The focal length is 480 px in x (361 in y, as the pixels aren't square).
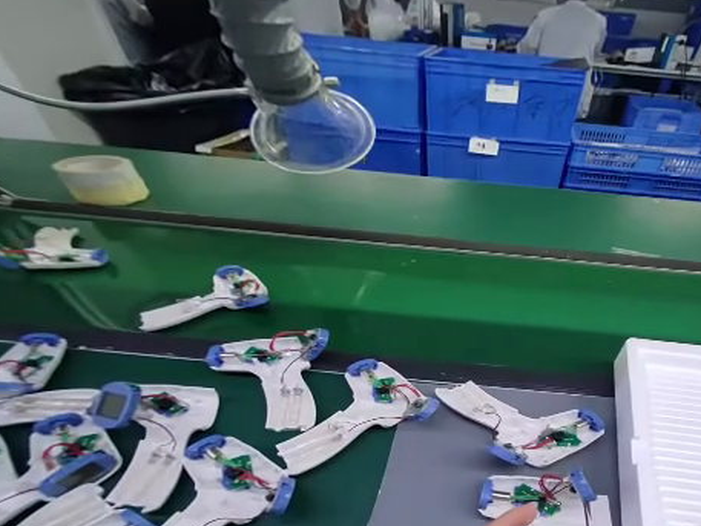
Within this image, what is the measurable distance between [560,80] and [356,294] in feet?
4.336

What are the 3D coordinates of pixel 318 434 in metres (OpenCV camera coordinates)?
(-0.031, 0.191, 0.395)

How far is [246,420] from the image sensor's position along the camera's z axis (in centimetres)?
43.4

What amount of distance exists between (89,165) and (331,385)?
2.226ft

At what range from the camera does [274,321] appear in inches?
25.22

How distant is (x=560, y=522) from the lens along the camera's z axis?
28.2 cm

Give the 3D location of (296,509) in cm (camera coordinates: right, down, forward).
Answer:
(-4.7, 24.9, 34.6)

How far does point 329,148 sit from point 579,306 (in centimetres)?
64.1

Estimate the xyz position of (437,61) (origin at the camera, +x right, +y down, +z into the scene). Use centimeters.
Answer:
(32.5, -89.3, 188.3)

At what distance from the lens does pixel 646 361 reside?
0.383m

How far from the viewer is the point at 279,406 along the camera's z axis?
437 millimetres

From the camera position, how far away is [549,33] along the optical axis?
3176 mm

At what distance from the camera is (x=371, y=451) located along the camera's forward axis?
0.386 m

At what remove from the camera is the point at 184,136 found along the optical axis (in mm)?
2348

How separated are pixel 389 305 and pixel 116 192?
490mm

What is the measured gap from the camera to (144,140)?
2.418 m

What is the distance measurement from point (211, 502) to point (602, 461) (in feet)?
1.031
